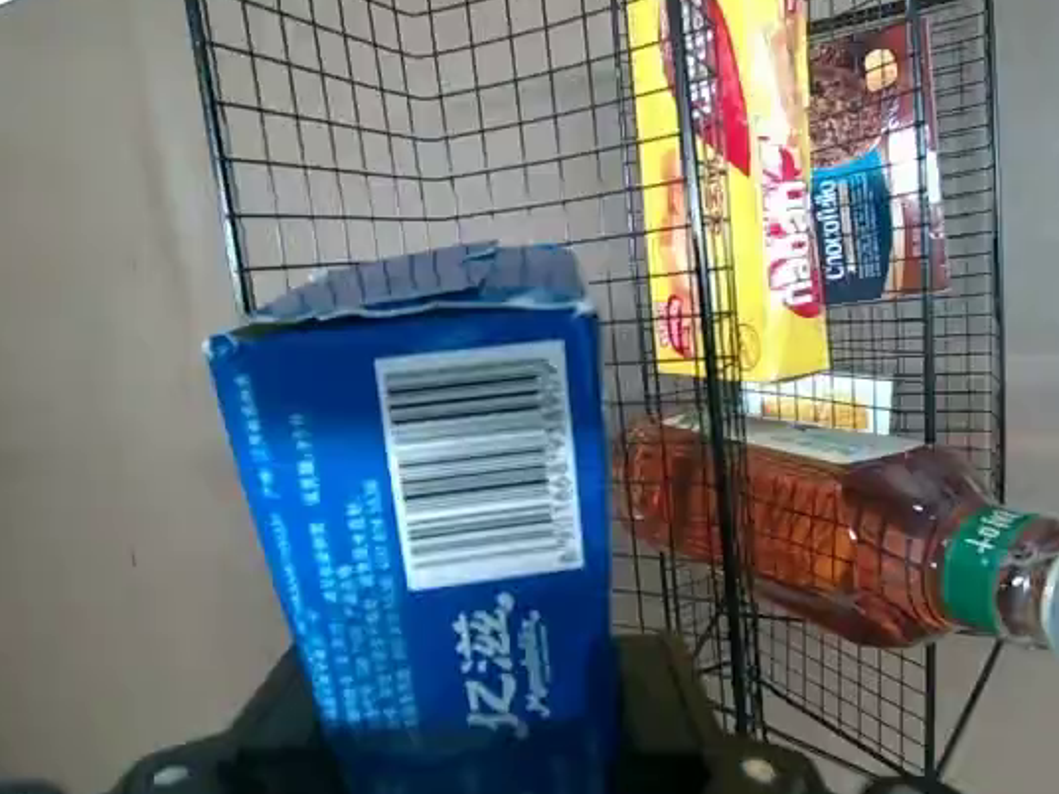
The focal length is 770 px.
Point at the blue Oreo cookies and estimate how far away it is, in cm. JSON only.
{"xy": [429, 554], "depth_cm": 9.6}
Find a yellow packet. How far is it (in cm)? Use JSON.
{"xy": [724, 176], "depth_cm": 34.3}
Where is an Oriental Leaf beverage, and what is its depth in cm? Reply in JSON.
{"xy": [870, 530], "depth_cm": 26.9}
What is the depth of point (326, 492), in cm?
9.2
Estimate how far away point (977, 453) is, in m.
0.511
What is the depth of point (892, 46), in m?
0.426
